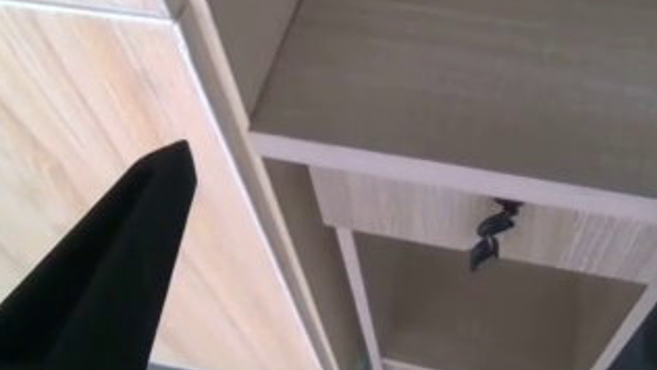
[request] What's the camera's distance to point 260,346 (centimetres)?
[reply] 84.8 cm.
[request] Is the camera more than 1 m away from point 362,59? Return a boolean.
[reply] False
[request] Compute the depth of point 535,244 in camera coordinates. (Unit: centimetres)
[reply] 51.1 cm.
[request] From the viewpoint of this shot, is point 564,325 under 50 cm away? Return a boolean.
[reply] False
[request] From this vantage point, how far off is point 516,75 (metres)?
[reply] 0.460 m.
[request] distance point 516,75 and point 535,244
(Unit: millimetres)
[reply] 134 mm.
